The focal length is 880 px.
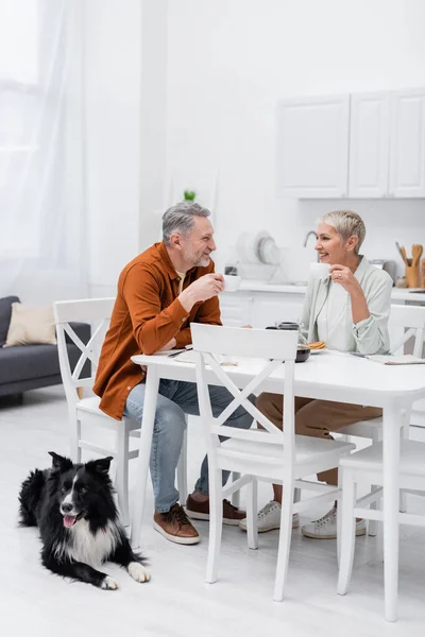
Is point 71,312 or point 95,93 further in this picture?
point 95,93

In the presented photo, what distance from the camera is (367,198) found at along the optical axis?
5.87m

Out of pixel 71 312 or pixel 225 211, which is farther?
pixel 225 211

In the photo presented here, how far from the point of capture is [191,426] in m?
5.20

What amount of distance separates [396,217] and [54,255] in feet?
8.43

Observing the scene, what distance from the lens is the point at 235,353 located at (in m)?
2.65

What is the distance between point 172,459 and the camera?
314 centimetres

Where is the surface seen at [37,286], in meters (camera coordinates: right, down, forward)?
(-1.31, -0.24, 6.62)

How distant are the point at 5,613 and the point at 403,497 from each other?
5.34 ft

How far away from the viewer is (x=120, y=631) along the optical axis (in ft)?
8.16

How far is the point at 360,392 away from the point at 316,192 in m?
3.55

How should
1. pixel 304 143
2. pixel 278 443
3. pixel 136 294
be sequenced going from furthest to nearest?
pixel 304 143
pixel 136 294
pixel 278 443

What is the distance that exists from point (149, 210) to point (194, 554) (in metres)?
4.11

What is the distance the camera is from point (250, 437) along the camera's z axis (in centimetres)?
272

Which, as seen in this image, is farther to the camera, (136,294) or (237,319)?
(237,319)

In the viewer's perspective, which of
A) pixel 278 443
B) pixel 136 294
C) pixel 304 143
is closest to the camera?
pixel 278 443

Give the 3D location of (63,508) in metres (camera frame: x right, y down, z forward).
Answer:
(-0.47, 0.60, 2.78)

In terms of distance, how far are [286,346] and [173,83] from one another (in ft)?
15.8

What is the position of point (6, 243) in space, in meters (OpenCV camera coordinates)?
(-1.48, -0.54, 6.38)

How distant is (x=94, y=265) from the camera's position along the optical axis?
23.1 feet

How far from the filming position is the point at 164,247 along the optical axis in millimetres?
3287

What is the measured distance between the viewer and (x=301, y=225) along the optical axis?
6445 mm

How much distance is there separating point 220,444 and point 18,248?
400 centimetres
